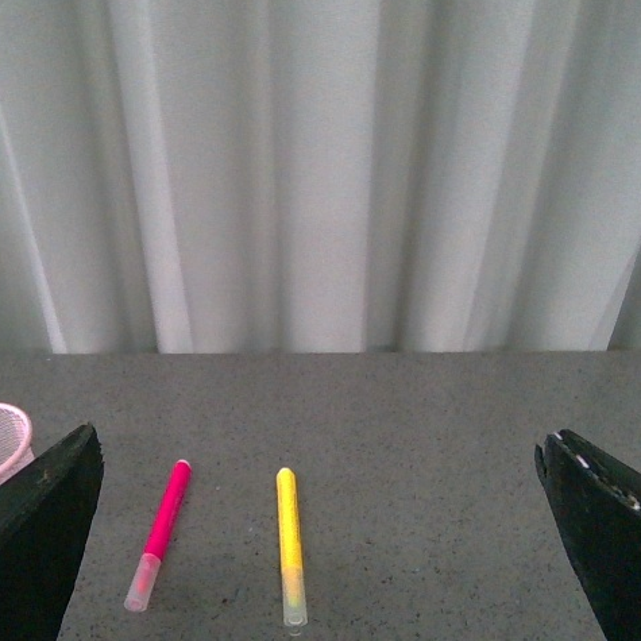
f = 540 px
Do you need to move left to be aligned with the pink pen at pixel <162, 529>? yes
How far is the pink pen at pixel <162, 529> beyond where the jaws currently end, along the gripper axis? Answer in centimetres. 19.9
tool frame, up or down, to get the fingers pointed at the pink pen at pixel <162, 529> down
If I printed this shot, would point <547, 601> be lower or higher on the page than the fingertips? lower
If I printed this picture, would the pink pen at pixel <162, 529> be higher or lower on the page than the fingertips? lower
